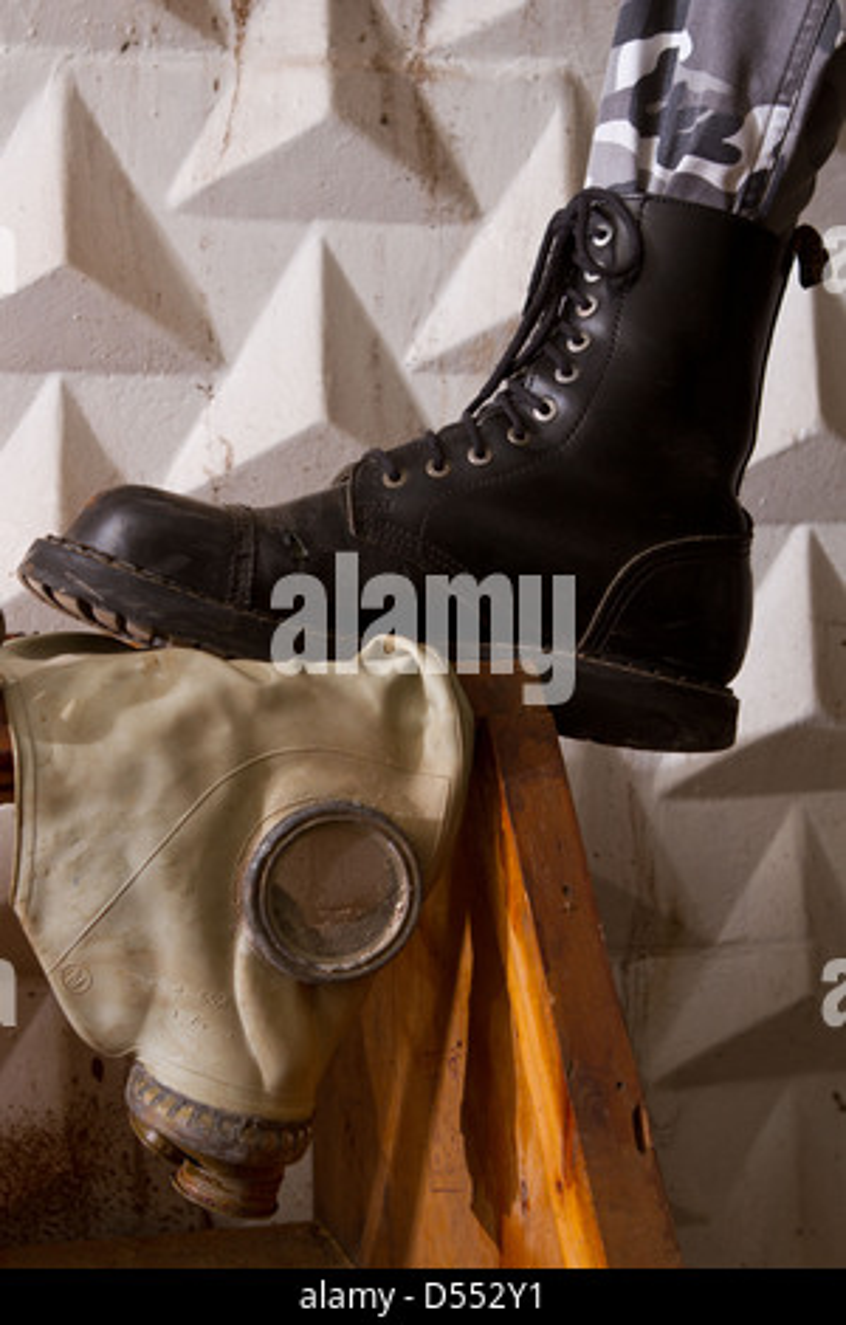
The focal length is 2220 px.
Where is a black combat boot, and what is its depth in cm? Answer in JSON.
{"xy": [523, 483], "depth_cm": 95.6}
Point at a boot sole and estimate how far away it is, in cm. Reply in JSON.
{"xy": [249, 635], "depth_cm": 90.6}
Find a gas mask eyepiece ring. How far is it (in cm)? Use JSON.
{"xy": [331, 892], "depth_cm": 82.1}
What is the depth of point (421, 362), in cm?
127.8
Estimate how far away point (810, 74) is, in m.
0.957
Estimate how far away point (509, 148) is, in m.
1.290
